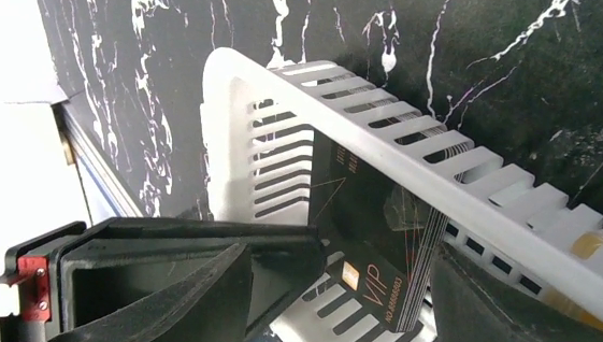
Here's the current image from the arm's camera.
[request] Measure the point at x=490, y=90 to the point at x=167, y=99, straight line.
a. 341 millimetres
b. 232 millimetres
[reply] b
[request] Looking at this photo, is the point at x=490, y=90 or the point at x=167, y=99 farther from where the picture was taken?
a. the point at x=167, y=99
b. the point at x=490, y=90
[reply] a
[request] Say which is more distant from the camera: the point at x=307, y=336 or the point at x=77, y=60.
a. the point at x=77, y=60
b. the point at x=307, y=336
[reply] a
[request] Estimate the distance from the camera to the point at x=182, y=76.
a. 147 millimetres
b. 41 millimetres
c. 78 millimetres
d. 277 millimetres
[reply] d
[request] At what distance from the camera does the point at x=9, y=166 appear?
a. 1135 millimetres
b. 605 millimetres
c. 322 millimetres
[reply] b
